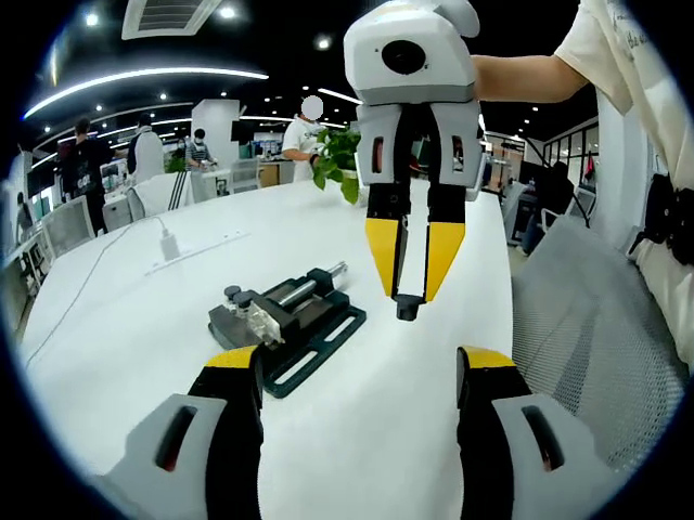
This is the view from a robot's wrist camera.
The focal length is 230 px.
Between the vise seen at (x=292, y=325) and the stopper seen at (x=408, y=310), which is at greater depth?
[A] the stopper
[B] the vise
B
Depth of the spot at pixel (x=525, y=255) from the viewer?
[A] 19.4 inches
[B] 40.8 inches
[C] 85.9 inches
C
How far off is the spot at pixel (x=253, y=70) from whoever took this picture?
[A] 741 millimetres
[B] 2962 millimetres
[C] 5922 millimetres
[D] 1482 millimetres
B
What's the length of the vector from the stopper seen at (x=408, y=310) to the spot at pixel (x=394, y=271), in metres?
0.025 metres
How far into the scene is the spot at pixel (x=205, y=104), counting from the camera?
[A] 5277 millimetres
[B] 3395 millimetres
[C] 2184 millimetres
B
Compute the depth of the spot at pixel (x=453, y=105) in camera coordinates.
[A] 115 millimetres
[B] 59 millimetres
A
